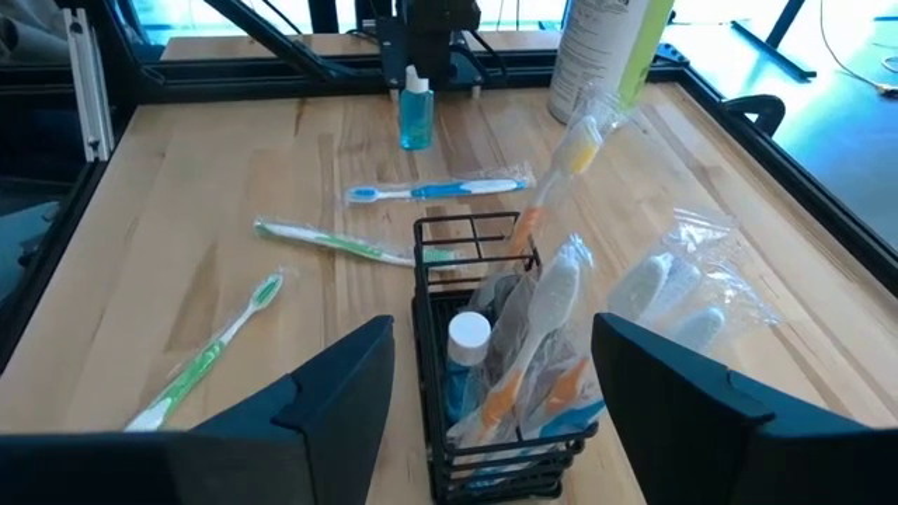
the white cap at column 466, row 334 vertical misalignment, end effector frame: 7.0 cm down
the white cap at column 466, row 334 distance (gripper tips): 13.5 cm
